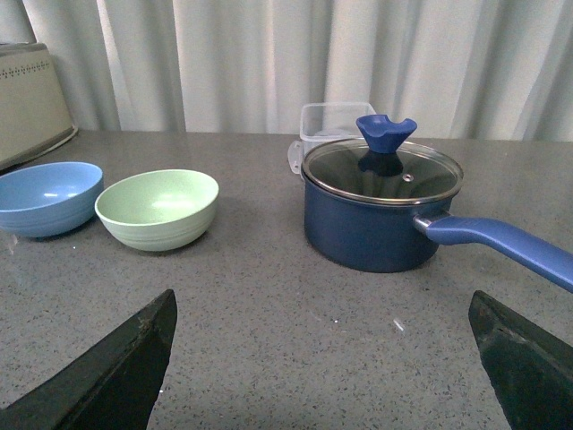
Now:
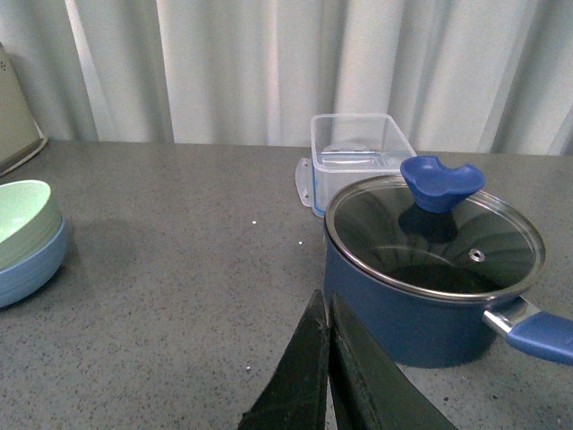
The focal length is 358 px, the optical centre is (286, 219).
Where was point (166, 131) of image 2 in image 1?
[179, 122]
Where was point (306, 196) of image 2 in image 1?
[296, 166]
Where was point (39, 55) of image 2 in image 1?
[75, 56]
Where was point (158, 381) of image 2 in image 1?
[175, 278]
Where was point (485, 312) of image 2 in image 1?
[414, 217]
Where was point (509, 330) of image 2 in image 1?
[428, 225]
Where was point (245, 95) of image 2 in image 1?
[247, 89]
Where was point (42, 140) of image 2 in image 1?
[73, 129]
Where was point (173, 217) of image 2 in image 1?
hidden
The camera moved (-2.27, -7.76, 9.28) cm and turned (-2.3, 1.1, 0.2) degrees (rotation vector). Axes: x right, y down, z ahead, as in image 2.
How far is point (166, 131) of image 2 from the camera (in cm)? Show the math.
In image 1: (179, 122)
Lens distortion: small
Corrected for the turn = (179, 122) rotated by (2.3, -1.1, -0.2) degrees = (170, 106)
Disparity in y = 106 − 131 = -25 px
Pixels from centre = 106 − 219 = -113 px
Depth = (focal length × move down − pixels from centre × move ahead) ÷ disparity = (358 × (-7.76) − (-113) × 9.28) ÷ (-25) = (-2778.08 − (-1048.64)) ÷ (-25) = -1729.44 ÷ (-25) = 69.2 cm
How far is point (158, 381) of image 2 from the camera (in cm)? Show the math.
In image 1: (175, 278)
Lens distortion: small
Corrected for the turn = (175, 278) rotated by (2.3, -1.1, -0.2) degrees = (168, 264)
Disparity in y = 264 − 381 = -117 px
Pixels from centre = 264 − 219 = 45 px
Depth = (focal length × move down − pixels from centre × move ahead) ÷ disparity = (358 × (-7.76) − 45 × 9.28) ÷ (-117) = (-2778.08 − 417.6) ÷ (-117) = -3195.68 ÷ (-117) = 27.3 cm
